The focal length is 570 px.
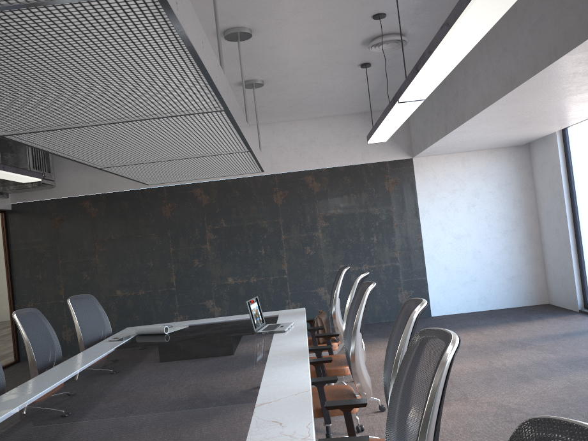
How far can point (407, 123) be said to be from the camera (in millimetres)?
9074

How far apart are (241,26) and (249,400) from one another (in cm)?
328

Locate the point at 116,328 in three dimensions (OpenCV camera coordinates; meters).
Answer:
(-2.83, 1.72, 9.04)

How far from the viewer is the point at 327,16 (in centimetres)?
484

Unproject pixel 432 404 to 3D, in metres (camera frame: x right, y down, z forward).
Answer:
(0.39, 0.51, 1.59)

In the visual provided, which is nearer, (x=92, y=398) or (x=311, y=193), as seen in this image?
(x=92, y=398)

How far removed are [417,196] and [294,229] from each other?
79.7 inches

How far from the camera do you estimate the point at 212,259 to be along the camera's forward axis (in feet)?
29.7

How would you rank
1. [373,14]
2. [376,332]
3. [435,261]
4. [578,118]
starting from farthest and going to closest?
[435,261], [376,332], [578,118], [373,14]

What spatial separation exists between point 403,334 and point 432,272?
683 centimetres

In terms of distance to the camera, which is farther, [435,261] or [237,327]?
[435,261]

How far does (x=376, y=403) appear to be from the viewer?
492 cm

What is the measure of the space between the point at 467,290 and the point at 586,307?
1.71m

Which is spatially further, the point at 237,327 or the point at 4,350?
the point at 4,350

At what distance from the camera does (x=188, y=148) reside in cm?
455

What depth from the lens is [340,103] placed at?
818 centimetres

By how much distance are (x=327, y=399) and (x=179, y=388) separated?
3.31ft

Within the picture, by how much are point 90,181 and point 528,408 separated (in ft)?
23.8

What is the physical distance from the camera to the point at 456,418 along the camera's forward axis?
4325mm

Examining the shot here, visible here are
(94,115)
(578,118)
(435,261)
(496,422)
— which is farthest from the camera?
(435,261)

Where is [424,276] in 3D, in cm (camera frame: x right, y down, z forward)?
(208, 88, 901)

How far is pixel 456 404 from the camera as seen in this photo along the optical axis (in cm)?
465

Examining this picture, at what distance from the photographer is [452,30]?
9.27 ft
